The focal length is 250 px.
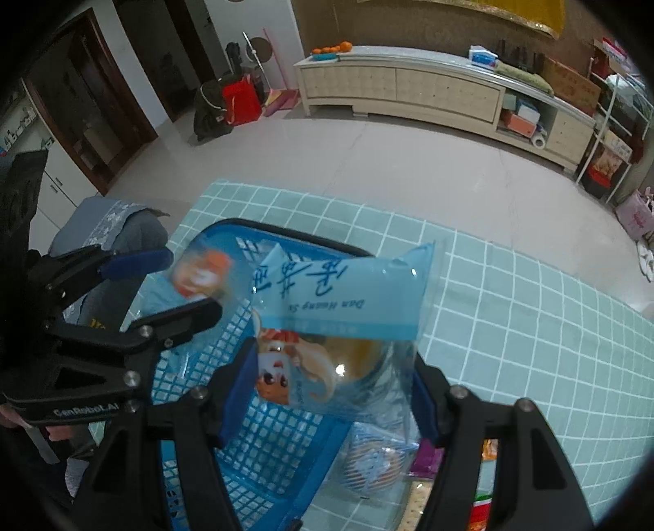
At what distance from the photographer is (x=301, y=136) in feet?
4.080

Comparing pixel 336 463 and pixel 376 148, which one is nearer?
pixel 336 463

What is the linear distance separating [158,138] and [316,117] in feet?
6.143

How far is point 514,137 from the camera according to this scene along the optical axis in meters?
0.903

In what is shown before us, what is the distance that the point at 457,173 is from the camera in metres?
0.942

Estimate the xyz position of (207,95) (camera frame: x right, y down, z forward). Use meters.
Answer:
(-0.798, -1.197, 1.180)

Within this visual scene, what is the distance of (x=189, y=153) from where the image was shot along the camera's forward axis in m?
1.463

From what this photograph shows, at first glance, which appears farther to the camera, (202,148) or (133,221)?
(202,148)

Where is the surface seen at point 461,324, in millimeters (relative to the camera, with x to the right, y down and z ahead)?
(148, 52, 249)

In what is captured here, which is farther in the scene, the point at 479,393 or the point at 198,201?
the point at 198,201

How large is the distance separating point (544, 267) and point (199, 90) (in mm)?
1944

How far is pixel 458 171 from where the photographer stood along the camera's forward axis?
0.947 m

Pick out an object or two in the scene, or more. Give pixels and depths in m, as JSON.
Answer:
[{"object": "grey cushioned chair", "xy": [119, 228], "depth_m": 0.479}, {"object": "similar snack bag", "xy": [343, 310], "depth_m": 0.094}]

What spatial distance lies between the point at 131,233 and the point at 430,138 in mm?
1331

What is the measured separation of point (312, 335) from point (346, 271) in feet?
0.095

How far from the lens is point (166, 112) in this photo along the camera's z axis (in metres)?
1.875

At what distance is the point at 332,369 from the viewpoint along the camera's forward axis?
93 mm

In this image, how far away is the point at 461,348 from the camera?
0.238m
